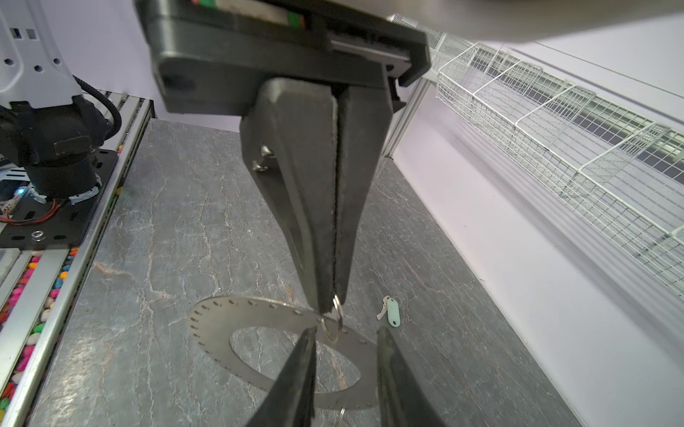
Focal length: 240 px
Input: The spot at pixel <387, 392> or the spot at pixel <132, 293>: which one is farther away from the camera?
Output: the spot at pixel <132, 293>
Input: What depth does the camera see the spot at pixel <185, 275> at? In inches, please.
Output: 13.6 inches
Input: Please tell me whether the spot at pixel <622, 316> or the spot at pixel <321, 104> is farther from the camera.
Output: the spot at pixel <622, 316>
